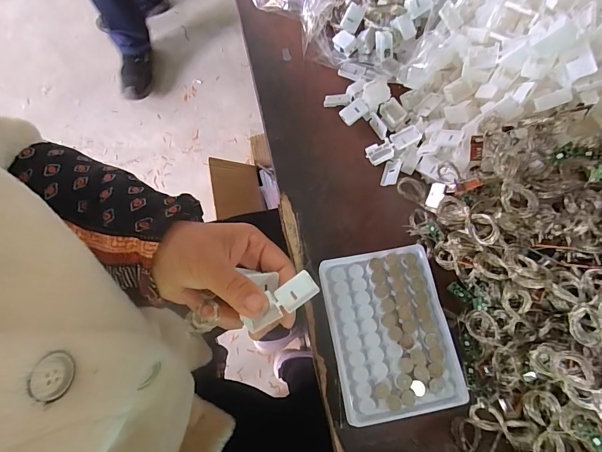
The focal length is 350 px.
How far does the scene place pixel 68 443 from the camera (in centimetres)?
17.3

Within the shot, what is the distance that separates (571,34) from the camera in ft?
0.88

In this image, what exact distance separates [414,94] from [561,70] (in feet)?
0.41

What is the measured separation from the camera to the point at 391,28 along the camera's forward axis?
39.1 cm

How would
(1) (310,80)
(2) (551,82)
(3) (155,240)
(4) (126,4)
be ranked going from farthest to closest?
(4) (126,4) → (1) (310,80) → (2) (551,82) → (3) (155,240)

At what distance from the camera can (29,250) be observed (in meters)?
0.20

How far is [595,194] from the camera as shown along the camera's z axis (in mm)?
244

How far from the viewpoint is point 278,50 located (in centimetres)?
41.5

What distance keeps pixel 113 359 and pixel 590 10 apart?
17.94 inches

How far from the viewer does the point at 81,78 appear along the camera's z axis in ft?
4.06

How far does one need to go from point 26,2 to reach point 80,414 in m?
1.72

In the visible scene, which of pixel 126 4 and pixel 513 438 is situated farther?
pixel 126 4

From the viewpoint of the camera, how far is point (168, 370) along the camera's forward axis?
0.974 ft

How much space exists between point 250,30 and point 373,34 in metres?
0.15

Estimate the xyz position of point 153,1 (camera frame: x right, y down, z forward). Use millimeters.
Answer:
(-537, -814, 1281)

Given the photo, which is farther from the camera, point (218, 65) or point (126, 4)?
point (218, 65)

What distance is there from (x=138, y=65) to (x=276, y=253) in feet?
3.86

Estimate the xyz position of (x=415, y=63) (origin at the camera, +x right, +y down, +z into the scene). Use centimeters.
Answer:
(12.1, -17.0, 37.1)

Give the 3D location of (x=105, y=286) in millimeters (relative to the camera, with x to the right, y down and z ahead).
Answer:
(-131, 41, 237)

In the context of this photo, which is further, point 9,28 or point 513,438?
point 9,28

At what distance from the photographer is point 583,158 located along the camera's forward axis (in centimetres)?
26.9

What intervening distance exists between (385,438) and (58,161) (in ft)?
1.18

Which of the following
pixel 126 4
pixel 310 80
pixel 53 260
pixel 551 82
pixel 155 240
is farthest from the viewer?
pixel 126 4
